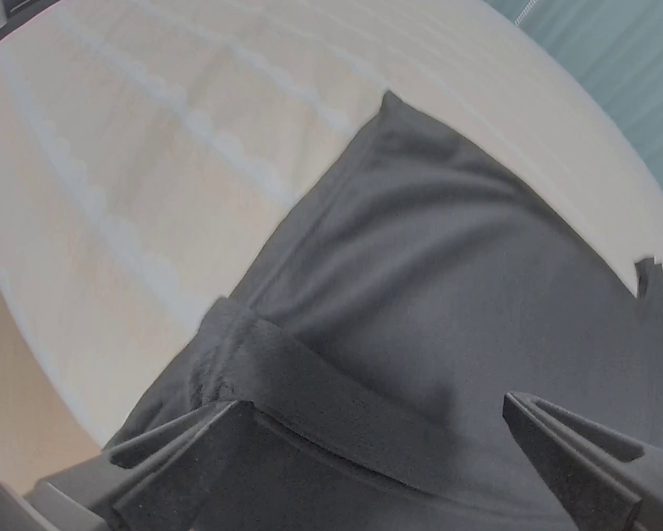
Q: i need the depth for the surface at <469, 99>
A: 25.8 cm
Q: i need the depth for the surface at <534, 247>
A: 18.6 cm
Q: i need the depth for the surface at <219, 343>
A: 11.5 cm
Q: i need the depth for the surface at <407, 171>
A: 17.6 cm
